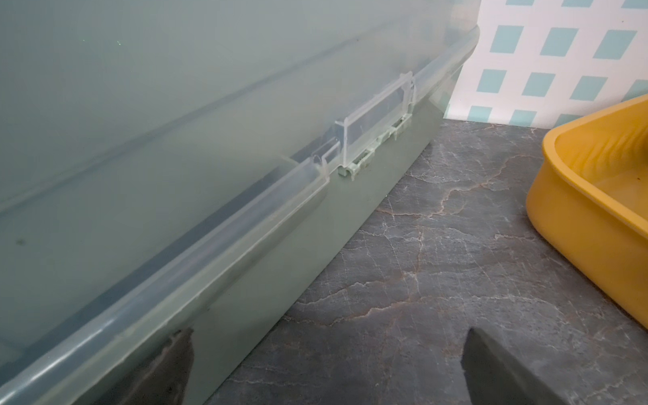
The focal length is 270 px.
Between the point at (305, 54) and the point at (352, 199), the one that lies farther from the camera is the point at (352, 199).
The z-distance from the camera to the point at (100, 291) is 7.9 cm.
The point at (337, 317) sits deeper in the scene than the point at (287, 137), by 7.8 cm.
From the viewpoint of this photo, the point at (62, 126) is 6.4 cm away.
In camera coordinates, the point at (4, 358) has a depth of 6.6 cm.
